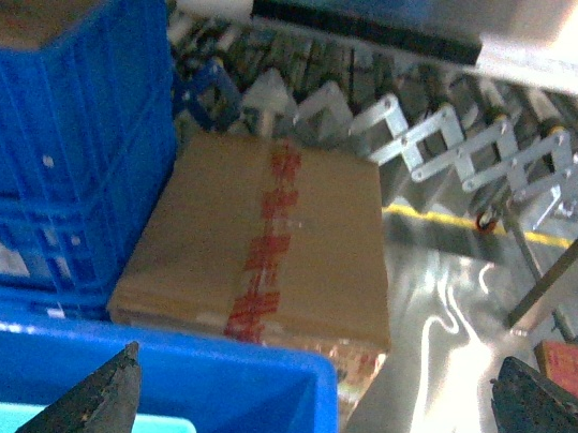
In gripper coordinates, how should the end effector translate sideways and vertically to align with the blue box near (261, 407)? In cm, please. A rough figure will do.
Left 3 centimeters; down 23 centimeters.

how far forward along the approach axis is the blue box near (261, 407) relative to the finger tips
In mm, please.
185 millimeters.

